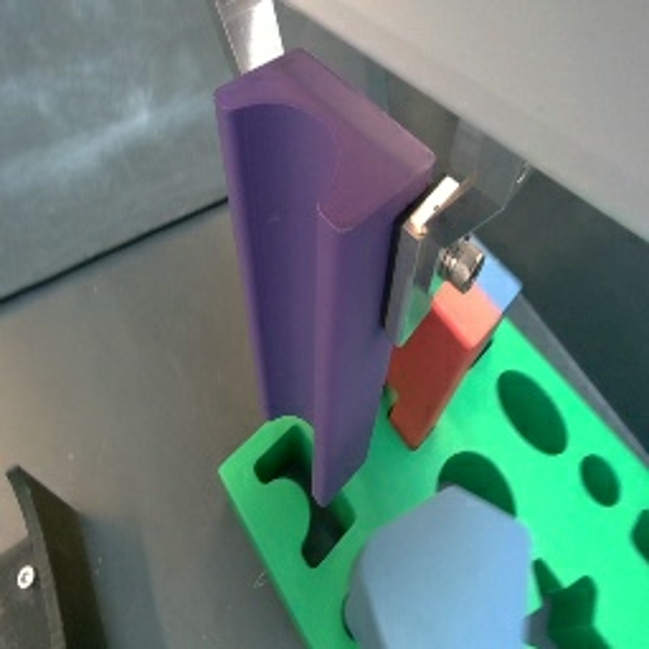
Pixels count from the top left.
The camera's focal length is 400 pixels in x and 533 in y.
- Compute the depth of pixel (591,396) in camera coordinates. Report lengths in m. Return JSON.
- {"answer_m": 0.349}
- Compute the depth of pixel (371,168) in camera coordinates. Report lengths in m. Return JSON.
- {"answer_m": 0.103}
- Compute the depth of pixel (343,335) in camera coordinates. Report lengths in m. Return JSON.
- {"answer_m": 0.123}
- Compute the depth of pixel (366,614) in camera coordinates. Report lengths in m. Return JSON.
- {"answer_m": 0.148}
